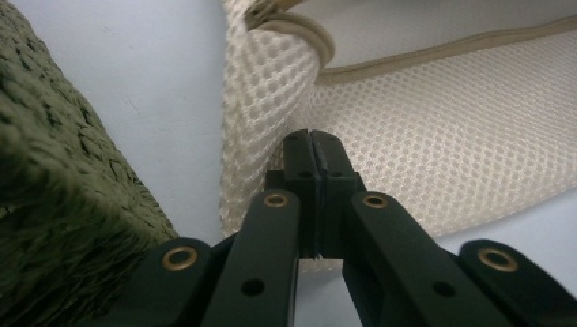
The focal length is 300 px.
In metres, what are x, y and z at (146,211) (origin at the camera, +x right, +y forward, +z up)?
(-0.039, 0.080, -0.013)

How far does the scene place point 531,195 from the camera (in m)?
0.12

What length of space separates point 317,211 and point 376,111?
6.9cm

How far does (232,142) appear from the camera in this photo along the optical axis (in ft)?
0.29

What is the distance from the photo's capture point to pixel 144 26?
0.465 feet

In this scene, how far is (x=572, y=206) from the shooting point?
125 mm

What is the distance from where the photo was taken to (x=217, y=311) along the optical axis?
1.74 inches

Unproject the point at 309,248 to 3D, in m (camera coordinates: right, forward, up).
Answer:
(0.006, 0.080, -0.023)

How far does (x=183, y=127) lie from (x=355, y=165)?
7.1 cm

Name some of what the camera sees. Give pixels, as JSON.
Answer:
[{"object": "mesh", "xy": [441, 123]}]

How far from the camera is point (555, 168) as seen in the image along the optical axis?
124 mm

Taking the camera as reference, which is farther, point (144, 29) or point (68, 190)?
point (144, 29)

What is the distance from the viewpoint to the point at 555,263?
113mm

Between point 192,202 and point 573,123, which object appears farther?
point 573,123

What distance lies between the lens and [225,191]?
9.1cm

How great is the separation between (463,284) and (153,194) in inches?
3.88

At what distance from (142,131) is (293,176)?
7.3 centimetres

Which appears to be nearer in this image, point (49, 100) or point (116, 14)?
point (49, 100)
